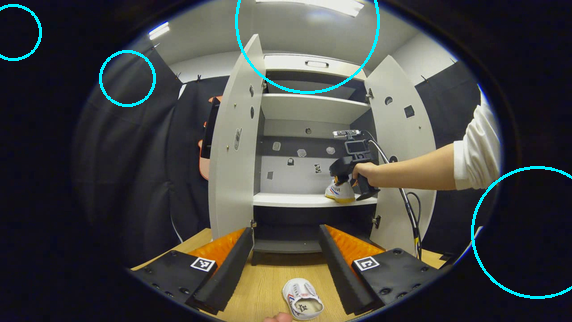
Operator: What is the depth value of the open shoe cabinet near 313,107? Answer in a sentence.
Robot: The depth is 618 mm.
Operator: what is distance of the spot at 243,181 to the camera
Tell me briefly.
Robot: Estimated at 357 mm.
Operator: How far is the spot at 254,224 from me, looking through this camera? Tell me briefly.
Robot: Roughly 458 mm.
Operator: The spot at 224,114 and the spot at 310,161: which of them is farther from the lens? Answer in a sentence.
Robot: The spot at 310,161 is the farther one.
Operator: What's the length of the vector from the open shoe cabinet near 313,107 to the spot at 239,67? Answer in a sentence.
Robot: They're about 452 mm apart.
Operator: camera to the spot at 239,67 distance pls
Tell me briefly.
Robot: 235 mm or so.
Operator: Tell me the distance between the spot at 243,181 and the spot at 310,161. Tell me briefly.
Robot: Roughly 485 mm in a straight line.
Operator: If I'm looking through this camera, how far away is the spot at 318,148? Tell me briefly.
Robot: About 774 mm.
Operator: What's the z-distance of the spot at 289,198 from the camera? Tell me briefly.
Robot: 565 mm, roughly.
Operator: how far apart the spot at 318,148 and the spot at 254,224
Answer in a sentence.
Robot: That's roughly 551 mm.
